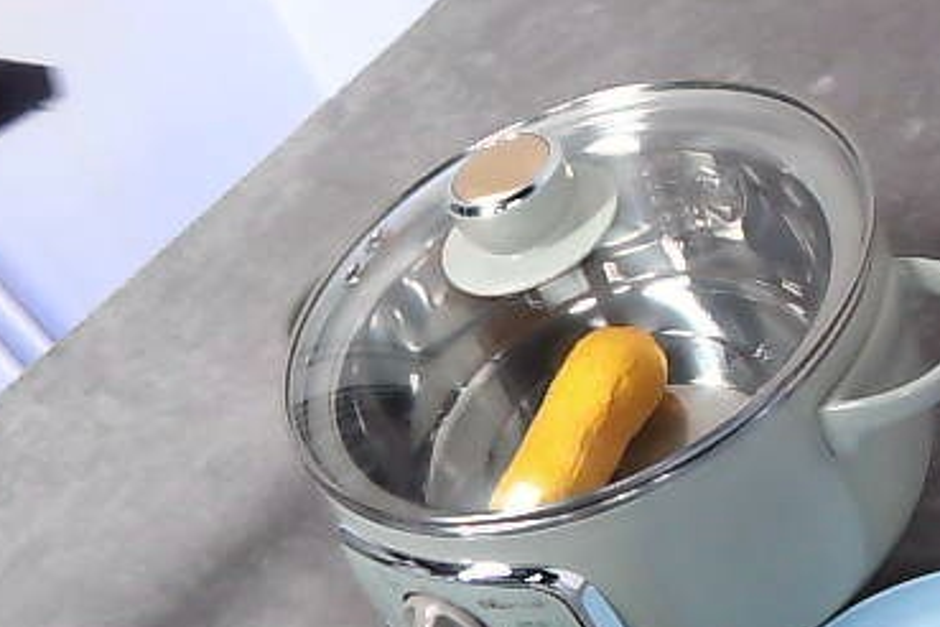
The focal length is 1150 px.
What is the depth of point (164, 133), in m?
1.459
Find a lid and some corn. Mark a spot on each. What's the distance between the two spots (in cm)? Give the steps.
Lid: pixel (691, 212), depth ≈ 46.8 cm
Corn: pixel (605, 391), depth ≈ 46.1 cm
Offset across the image ≈ 8.2 cm
Depth offset = 46.8 - 46.1 = 0.7 cm
Straight-line distance = √(offset across the image² + depth offset²) = √(8.2² + 0.7²) = 8.2 cm
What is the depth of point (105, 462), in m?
0.756
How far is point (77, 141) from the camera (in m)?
1.424
